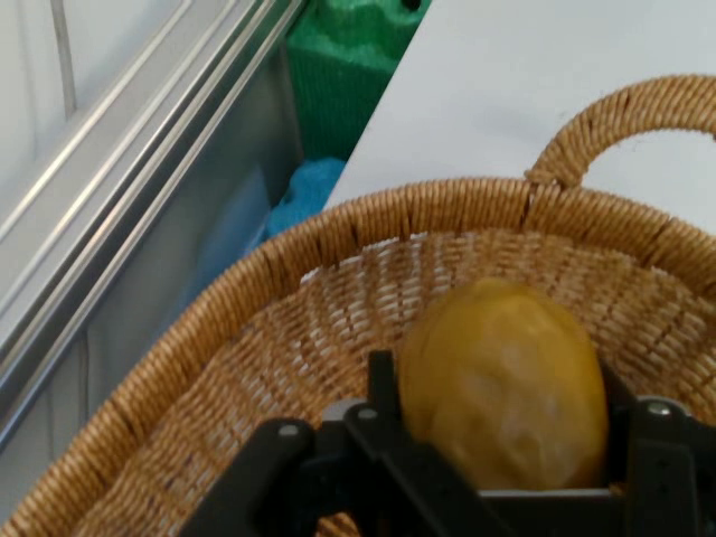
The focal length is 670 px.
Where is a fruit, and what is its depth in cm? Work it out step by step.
Pixel: (500, 383)
Opposite edges: (398, 384), (602, 384)
Apparent span = 602 - 398 = 204 px
Actual span ≈ 4.4 cm
Distance from the camera = focal length * actual span / apparent span = 670 * 4.4 / 204 = 14.5 cm
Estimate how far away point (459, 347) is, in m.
0.146
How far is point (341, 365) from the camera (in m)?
0.288
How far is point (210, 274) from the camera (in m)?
0.731
